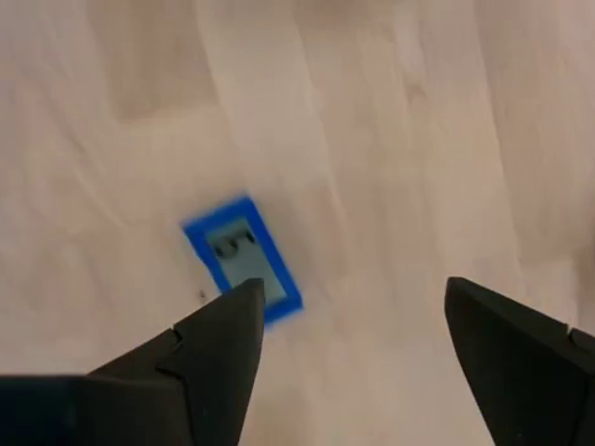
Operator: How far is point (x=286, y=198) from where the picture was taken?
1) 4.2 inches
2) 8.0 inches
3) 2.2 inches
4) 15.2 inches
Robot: 2
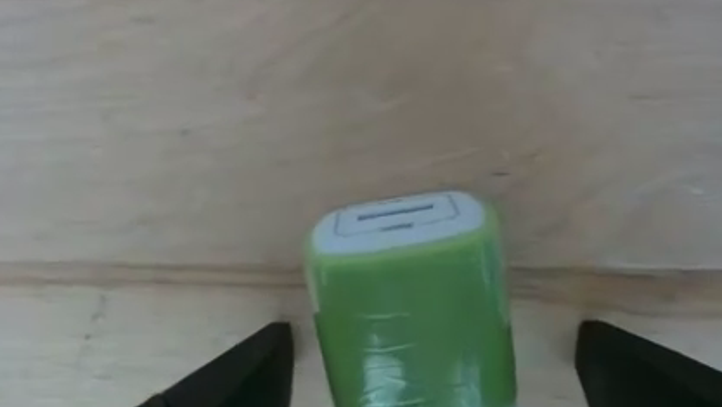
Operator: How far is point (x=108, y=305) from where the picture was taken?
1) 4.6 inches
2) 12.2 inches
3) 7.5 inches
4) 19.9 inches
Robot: 1
